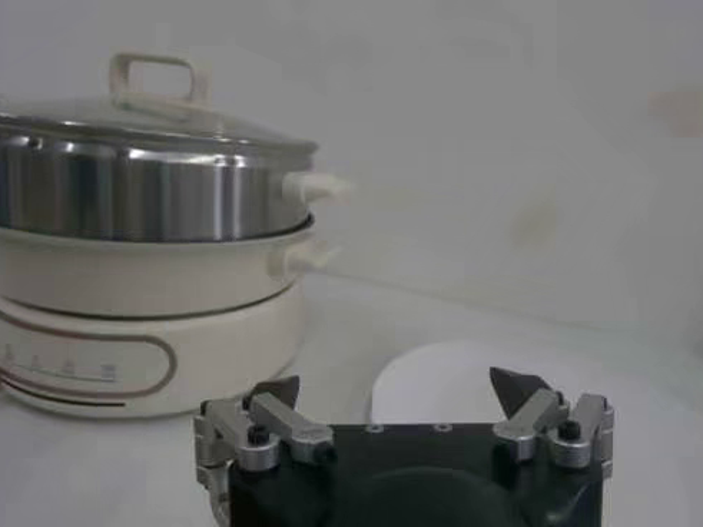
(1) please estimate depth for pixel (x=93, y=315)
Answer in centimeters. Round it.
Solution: Approx. 35 cm.
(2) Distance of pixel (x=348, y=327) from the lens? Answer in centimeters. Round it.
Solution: Approx. 61 cm.
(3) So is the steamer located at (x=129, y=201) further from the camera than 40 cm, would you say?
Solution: No.
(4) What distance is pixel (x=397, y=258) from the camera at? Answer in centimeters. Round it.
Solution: Approx. 76 cm.
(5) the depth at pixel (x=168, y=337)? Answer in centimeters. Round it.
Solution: Approx. 36 cm.
